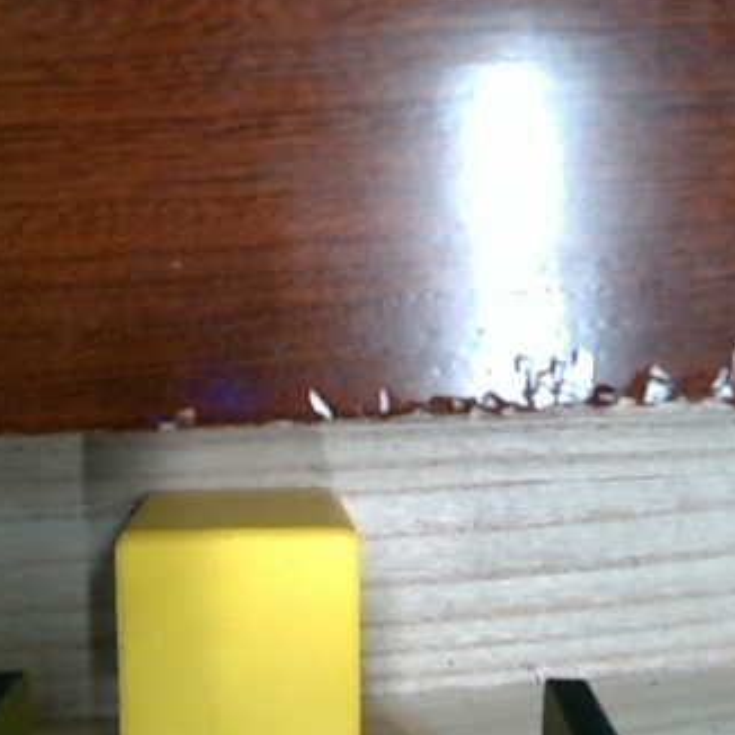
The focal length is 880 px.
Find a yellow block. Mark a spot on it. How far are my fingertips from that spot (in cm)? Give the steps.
Where the fingertips would meet: pixel (295, 700), depth ≈ 16.4 cm
Yellow block: pixel (240, 614), depth ≈ 17.2 cm
Forward = object depth − fingertip depth = 17.2 − 16.4 = 0.8 cm
Right of the fingertips ≈ -1.1 cm
Down from the fingertips ≈ -1.4 cm
Total distance = √(forward² + right² + down²) = √(0.8² + (-1.1)² + (-1.4)²) = 2.0 cm
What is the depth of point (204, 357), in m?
0.13
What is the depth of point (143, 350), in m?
0.13
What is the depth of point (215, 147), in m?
0.13
